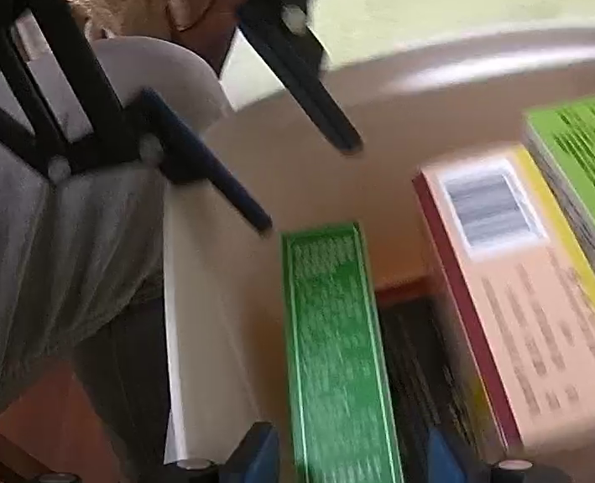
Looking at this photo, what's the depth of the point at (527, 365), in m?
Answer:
0.168 m
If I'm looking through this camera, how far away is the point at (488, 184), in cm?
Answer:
21.2 cm
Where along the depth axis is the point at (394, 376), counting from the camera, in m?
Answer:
0.249 m
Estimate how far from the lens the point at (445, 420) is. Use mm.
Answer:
231 mm
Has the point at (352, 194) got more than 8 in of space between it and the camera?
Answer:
yes
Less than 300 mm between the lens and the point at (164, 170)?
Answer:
yes
